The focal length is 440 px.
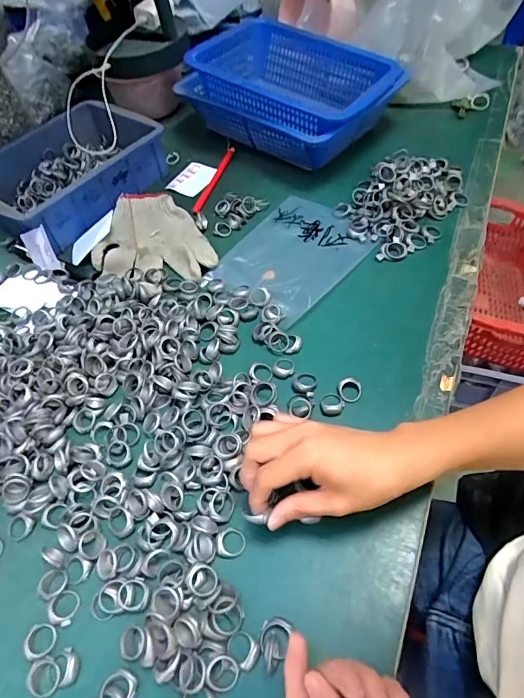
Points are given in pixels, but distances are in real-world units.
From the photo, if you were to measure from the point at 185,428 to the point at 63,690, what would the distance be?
0.199 m

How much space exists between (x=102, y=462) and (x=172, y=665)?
6.71 inches

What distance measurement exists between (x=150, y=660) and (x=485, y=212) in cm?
58.6

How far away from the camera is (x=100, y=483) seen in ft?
1.239

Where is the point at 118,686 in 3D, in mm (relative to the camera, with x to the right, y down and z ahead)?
(-97, 227, 295)

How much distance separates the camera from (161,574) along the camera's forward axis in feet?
1.068

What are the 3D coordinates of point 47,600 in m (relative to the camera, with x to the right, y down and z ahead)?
(-0.160, 0.188, 0.327)

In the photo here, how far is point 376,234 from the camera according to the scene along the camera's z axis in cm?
53.6

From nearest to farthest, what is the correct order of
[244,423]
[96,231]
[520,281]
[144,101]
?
1. [244,423]
2. [96,231]
3. [144,101]
4. [520,281]

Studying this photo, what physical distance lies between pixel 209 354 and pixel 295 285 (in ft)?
0.414

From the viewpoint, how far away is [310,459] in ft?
0.959

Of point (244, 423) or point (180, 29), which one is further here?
point (180, 29)

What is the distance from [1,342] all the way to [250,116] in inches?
17.73

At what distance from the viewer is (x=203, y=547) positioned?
337mm

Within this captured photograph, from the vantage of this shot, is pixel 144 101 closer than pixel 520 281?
Yes

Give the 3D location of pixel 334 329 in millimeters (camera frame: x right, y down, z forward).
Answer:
(75, -20, 455)

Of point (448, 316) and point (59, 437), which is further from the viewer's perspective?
point (448, 316)

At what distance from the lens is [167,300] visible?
1.643 feet

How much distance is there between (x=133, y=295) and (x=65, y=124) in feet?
1.212

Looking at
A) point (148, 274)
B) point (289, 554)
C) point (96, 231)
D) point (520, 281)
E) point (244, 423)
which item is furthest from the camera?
point (520, 281)

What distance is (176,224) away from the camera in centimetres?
58.9

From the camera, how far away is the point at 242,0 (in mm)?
862

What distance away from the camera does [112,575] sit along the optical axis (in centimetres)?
33.1
